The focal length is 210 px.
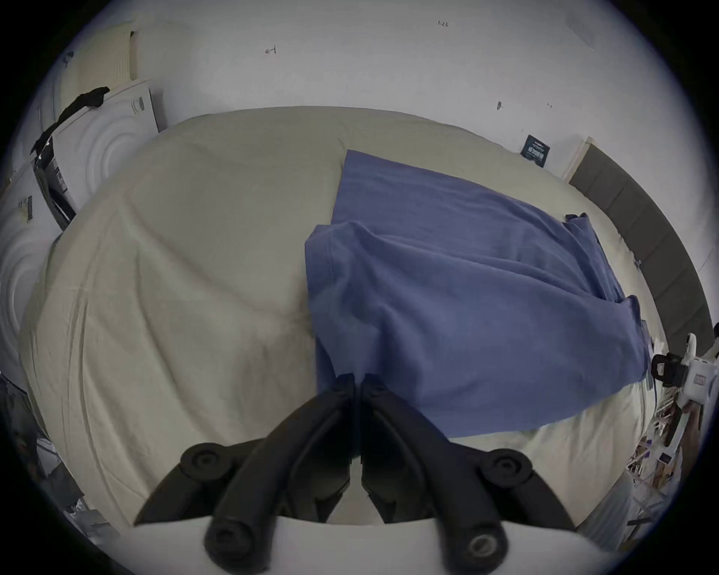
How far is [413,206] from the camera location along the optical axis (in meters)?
0.211

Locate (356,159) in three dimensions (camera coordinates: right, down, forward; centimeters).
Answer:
(-0.5, -17.1, 24.8)

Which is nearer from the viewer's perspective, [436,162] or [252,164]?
[252,164]

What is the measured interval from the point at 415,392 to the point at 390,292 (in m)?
0.066

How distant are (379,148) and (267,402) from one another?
387mm

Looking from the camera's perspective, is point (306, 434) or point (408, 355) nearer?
point (306, 434)

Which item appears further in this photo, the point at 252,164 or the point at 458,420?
the point at 252,164

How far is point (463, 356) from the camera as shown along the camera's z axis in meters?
0.130

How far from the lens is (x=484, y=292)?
15.1 cm

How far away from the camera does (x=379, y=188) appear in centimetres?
22.1

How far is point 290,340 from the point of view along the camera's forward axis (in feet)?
0.424

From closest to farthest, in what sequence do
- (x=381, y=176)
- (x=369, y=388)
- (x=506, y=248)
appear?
(x=369, y=388), (x=506, y=248), (x=381, y=176)

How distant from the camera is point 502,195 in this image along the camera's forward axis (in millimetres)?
262

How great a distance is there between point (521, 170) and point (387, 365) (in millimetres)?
711

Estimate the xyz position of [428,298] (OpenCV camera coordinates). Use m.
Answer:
(0.047, 0.007, 0.142)

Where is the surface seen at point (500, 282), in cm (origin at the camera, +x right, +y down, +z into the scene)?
(11.8, -0.5, 15.5)

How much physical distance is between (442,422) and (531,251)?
0.729 feet

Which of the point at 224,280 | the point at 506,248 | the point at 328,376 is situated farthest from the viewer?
the point at 506,248

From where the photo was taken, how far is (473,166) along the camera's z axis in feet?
1.155

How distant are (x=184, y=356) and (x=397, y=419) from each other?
0.141m

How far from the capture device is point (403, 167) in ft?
0.839

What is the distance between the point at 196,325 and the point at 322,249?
11.0 cm

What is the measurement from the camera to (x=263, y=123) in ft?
1.289
